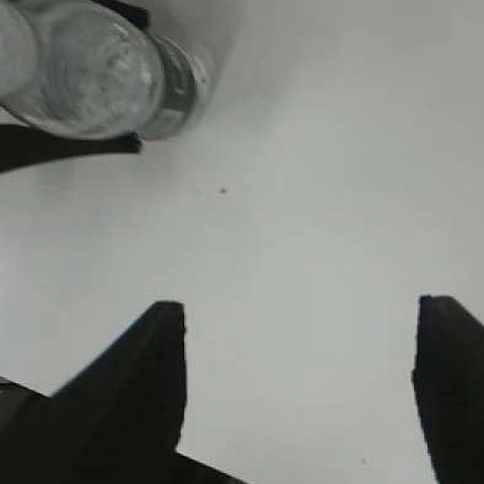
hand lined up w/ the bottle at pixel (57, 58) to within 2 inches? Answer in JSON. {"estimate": false}
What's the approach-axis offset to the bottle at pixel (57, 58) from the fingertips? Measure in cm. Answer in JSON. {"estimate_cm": 13.3}
